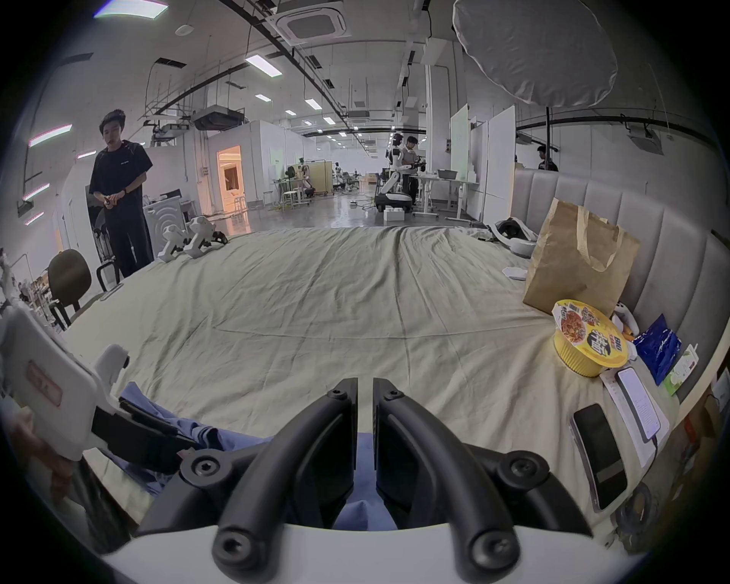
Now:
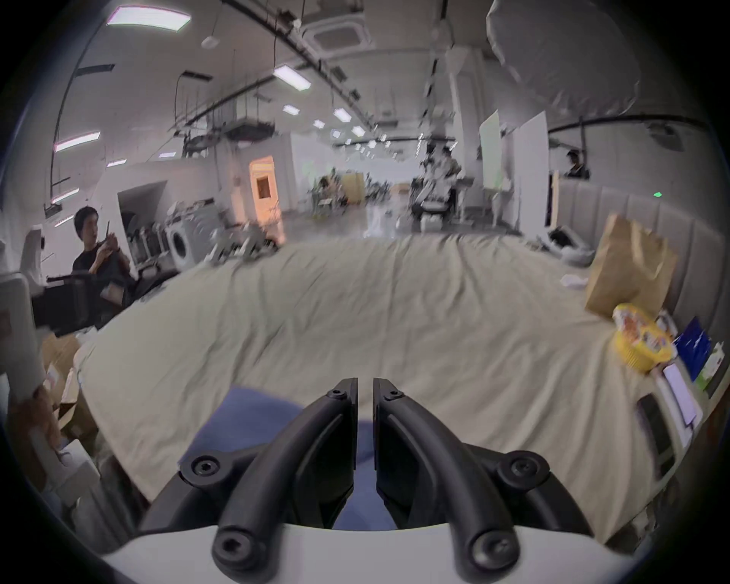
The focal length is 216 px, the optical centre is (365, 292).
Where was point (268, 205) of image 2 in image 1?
[235, 196]
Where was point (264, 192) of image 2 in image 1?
[232, 183]
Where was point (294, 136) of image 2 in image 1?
[263, 125]
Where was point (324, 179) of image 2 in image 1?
[291, 169]
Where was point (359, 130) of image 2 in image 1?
[330, 120]
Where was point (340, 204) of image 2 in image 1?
[306, 195]
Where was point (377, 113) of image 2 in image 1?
[350, 102]
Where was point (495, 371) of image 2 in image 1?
[387, 370]
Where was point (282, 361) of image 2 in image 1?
[196, 351]
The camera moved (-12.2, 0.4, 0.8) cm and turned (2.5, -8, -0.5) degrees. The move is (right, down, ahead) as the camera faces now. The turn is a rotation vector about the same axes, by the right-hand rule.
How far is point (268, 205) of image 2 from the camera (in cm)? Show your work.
Same point in image 1: (235, 196)
Lens distortion: too large to triangulate
Depth by eye ~ 651.9 cm
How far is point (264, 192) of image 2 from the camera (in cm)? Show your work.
Same point in image 1: (232, 183)
Lens distortion: too large to triangulate
Depth by eye ~ 635.5 cm
